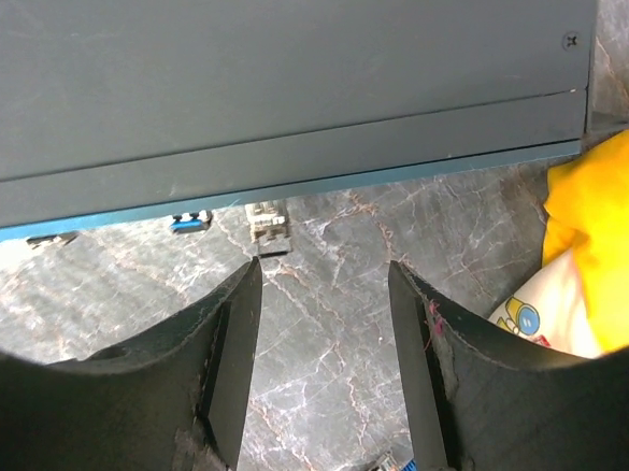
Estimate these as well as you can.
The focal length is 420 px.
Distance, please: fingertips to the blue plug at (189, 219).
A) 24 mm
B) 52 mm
B)

